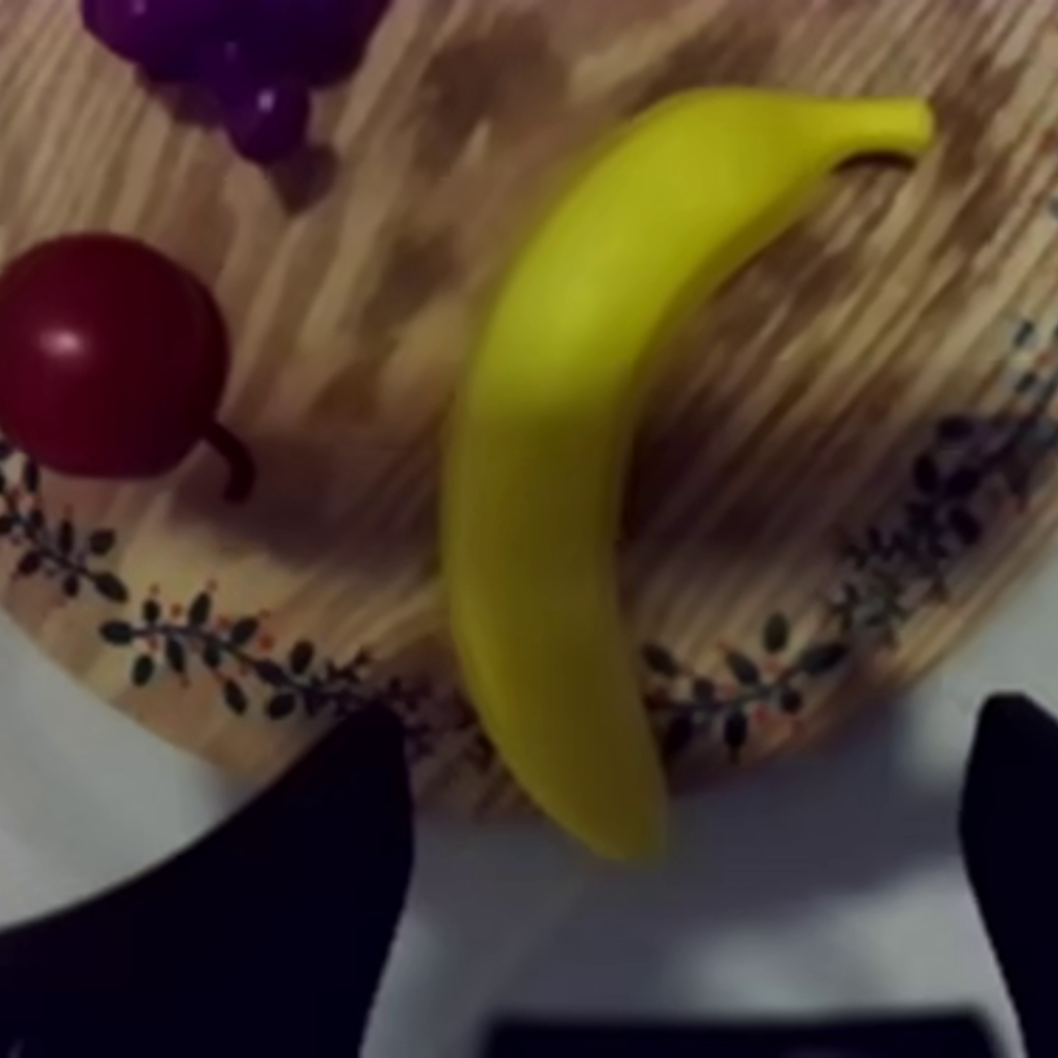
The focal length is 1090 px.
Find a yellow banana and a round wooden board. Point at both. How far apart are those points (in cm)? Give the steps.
Yellow banana: pixel (541, 479), depth ≈ 18.4 cm
Round wooden board: pixel (969, 339), depth ≈ 21.5 cm
Offset in the image plane ≈ 8.9 cm
Depth offset = 21.5 - 18.4 = 3.1 cm
Straight-line distance = sqrt(offset in the image plane^2 + depth offset^2) = sqrt(8.9^2 + 3.1^2) = 9.4 cm
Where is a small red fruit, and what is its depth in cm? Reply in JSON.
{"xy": [97, 353], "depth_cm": 18.3}
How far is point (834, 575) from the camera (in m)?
0.222
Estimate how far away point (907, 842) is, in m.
0.238
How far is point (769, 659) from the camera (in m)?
0.224
